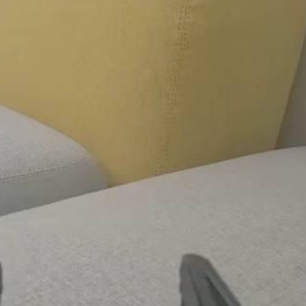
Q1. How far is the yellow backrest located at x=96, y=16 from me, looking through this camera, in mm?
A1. Maybe 666 millimetres.

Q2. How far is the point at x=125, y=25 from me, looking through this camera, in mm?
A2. Maybe 631 millimetres.

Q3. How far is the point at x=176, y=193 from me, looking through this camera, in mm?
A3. Maybe 402 millimetres.

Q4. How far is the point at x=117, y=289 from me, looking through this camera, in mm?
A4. Maybe 236 millimetres.

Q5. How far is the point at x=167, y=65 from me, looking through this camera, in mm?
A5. Maybe 611 millimetres.

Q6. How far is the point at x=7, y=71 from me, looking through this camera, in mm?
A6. Maybe 840 millimetres.

